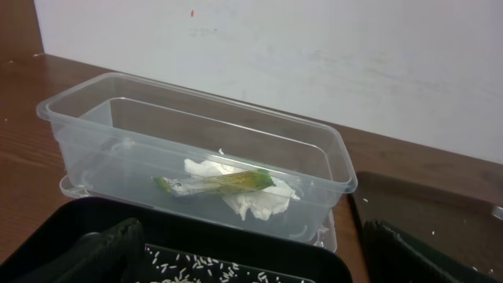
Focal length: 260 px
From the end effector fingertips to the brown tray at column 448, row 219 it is 43.4 cm.
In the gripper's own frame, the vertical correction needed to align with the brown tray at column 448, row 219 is 20.9 cm down.
